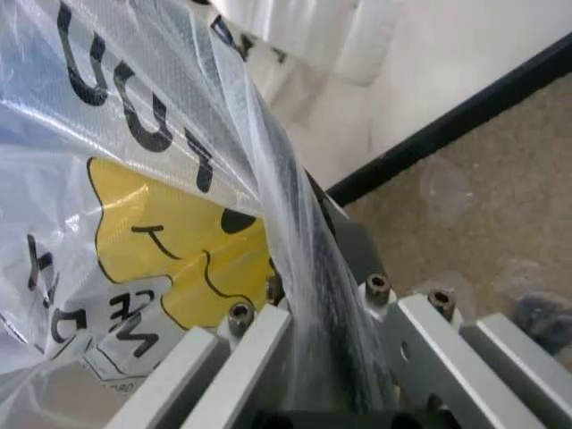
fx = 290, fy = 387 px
depth at the surface at (364, 216): 555 mm
distance between the surface at (432, 20) and the surface at (304, 29): 182 mm
depth to the surface at (432, 20): 361 mm
camera-to-surface at (485, 252) distance: 408 mm
spatial distance the surface at (364, 216) to the surface at (395, 197): 63 mm
Distance (the surface at (485, 252), the surface at (335, 20)): 322 mm
the surface at (378, 79) z-depth: 416 mm
less depth (the surface at (335, 20) vs the surface at (395, 197)): the surface at (335, 20)
